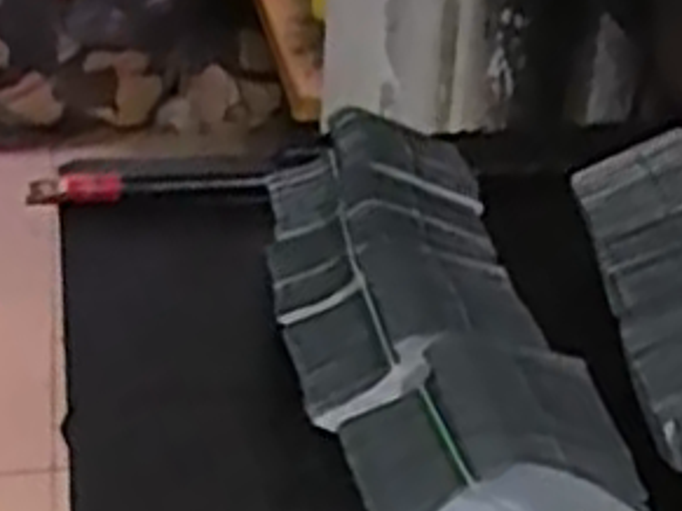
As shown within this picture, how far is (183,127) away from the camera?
2820 millimetres

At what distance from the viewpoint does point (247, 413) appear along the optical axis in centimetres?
87.0

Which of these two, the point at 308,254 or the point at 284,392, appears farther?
the point at 308,254

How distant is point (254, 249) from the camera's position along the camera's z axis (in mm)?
1089

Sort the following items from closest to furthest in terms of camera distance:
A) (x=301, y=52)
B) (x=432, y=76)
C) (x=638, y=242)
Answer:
(x=638, y=242) < (x=432, y=76) < (x=301, y=52)

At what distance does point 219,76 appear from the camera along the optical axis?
2.79 metres

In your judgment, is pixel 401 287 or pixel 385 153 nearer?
pixel 401 287

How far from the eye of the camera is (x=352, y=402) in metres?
0.85

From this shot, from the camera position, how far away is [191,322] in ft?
3.31

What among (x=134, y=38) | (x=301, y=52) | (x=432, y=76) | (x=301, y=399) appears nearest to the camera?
(x=301, y=399)

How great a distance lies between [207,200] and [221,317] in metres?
0.22

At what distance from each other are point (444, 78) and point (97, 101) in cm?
116.7

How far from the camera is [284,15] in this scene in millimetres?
2614

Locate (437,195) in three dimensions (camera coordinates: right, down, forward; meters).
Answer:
(0.068, -0.042, 1.010)

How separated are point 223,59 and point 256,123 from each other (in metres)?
0.16

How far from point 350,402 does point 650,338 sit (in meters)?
0.19

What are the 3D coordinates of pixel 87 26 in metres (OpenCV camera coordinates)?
(-0.456, -0.412, 2.616)

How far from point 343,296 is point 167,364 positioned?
0.12 meters

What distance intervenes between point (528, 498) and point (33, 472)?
50.57 inches

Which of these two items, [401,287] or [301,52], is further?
[301,52]

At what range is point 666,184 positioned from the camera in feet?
3.43

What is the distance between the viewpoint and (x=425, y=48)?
171.6 centimetres

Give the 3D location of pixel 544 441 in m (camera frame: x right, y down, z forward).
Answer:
(0.108, 0.098, 0.751)
